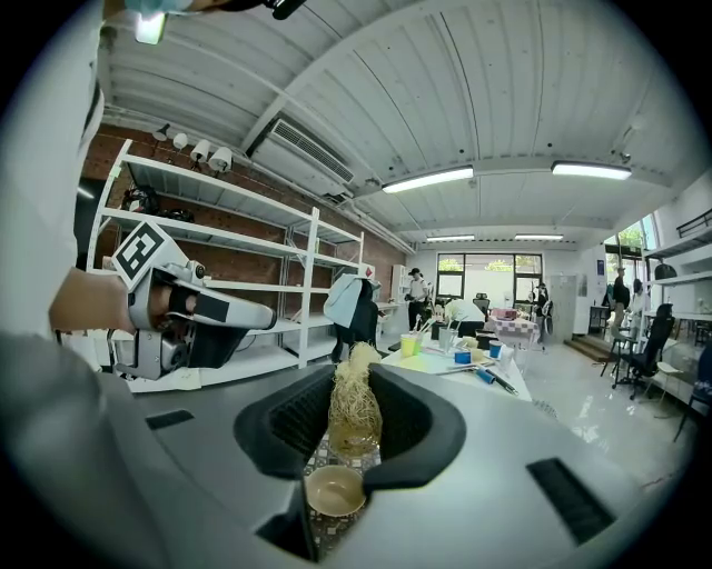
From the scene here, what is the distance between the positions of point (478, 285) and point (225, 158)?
19.543ft

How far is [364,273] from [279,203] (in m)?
1.729

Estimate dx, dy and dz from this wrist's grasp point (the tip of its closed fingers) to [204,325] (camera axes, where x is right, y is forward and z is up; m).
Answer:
(-0.151, 0.033, 0.006)

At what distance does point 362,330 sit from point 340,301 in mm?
253

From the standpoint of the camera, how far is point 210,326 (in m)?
0.144

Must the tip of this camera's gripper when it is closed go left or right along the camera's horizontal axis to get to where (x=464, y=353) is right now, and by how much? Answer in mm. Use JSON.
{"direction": "right", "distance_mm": 513}

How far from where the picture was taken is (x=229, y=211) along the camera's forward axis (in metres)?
1.651

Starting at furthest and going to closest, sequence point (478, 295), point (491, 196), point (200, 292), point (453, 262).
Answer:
1. point (453, 262)
2. point (478, 295)
3. point (491, 196)
4. point (200, 292)

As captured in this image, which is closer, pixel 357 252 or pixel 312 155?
pixel 312 155

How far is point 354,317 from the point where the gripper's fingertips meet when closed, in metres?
1.072

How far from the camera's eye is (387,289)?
188.90 inches

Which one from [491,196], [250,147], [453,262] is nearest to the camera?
[250,147]

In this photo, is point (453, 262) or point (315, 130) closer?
point (315, 130)

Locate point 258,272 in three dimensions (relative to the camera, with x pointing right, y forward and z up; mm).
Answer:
(-1248, 2027, 105)

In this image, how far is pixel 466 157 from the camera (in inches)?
65.87

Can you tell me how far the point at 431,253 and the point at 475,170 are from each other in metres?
3.721

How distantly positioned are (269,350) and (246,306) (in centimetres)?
219.1

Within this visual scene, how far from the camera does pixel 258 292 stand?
2037mm

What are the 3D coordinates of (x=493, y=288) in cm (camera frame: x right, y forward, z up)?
(403.2, 403.3, -21.9)

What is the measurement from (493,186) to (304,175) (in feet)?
9.661

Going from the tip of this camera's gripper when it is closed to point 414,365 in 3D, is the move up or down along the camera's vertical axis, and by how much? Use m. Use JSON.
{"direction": "down", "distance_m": 0.313}

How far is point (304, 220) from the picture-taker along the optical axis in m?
1.964

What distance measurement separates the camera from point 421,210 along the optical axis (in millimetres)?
3391

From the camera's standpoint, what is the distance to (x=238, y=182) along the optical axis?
1706 millimetres

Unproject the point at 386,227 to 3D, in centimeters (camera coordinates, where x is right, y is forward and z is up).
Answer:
(89.9, 445.2, 147.8)

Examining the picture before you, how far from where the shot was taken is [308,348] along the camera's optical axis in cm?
222.7

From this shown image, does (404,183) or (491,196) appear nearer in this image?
(404,183)
